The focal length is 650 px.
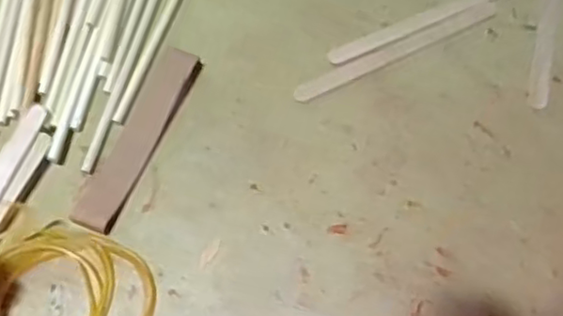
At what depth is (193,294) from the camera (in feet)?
0.99

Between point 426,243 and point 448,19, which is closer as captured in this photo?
point 426,243

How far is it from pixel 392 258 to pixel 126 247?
0.13 metres

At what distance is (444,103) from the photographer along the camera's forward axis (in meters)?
0.34

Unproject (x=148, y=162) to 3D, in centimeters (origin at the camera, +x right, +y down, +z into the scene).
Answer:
(-6.7, 0.2, 32.6)

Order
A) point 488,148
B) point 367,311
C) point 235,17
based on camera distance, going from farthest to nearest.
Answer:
1. point 235,17
2. point 488,148
3. point 367,311

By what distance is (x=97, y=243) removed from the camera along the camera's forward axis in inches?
12.14

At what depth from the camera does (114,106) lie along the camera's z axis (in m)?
0.34

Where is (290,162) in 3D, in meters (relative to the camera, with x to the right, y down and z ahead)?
(0.005, 0.002, 0.325)

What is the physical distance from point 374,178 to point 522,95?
0.09 metres

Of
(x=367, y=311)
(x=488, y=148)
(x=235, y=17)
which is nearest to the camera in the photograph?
(x=367, y=311)

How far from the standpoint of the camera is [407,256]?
0.999 feet

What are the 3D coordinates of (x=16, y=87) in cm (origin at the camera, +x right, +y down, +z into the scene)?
(-13.6, -3.6, 33.7)

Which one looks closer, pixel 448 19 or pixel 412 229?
pixel 412 229

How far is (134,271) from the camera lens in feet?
1.00

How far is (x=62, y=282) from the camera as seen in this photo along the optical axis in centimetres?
30.3

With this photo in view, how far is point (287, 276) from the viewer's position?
303 mm

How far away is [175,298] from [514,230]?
163 millimetres

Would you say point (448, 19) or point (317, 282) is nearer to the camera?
point (317, 282)

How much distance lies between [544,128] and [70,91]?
24.4 centimetres

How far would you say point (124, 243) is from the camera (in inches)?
12.17

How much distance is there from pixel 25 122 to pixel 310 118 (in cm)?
14.1

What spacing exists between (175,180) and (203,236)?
3.3cm
